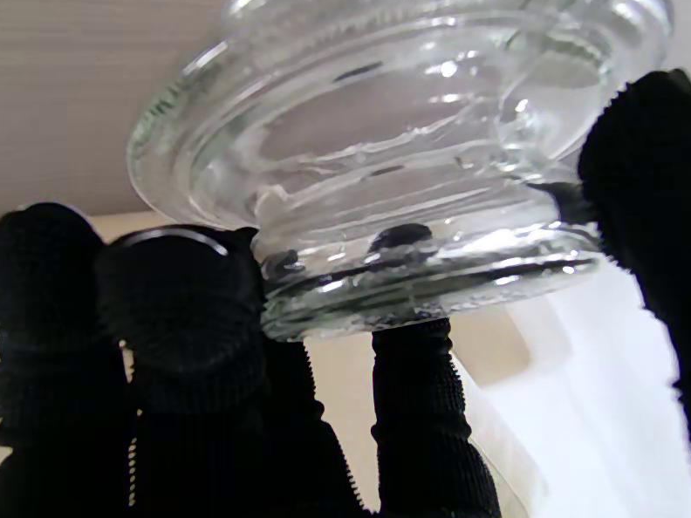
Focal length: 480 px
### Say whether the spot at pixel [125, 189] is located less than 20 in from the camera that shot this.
Yes

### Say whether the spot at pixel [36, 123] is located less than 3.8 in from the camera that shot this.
No

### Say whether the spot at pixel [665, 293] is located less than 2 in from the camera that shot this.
No

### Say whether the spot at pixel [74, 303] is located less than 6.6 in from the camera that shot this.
Yes

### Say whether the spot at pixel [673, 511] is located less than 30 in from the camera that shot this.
Yes

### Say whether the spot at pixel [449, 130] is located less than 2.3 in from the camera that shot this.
No

